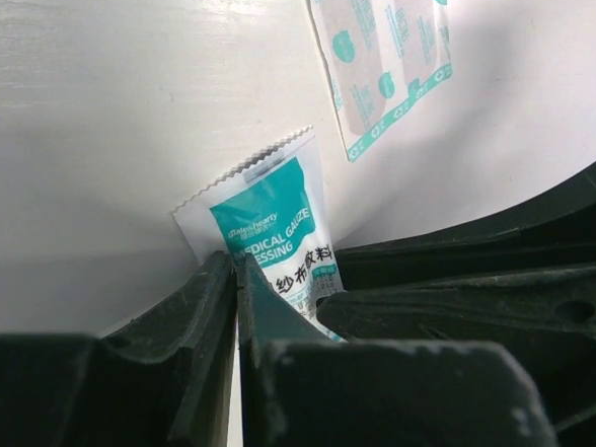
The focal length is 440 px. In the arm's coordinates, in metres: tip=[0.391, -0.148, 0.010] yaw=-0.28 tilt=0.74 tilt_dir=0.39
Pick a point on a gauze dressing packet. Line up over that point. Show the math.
Gauze dressing packet: pixel (255, 214)
Where the gripper would land: (227, 251)
Gap right in the picture ≈ 0.007 m
Gap up in the picture ≈ 0.016 m
Picture right, in the arm's axes = (cos(yaw), sin(yaw)) = (cos(-0.28), sin(-0.28)) = (0.961, -0.276)
Picture up, in the arm's axes = (-sin(yaw), cos(yaw)) = (0.276, 0.961)
Move = gap right * picture right + gap up * picture up = 0.007 * (0.961, -0.276) + 0.016 * (0.276, 0.961) = (0.011, 0.013) m
New position = tip + move = (0.391, -0.148) + (0.011, 0.013) = (0.402, -0.135) m
Length of the move = sqrt(0.011^2 + 0.013^2) = 0.017 m
Lined up to begin with (within 0.02 m)? 0.017 < 0.02, so yes
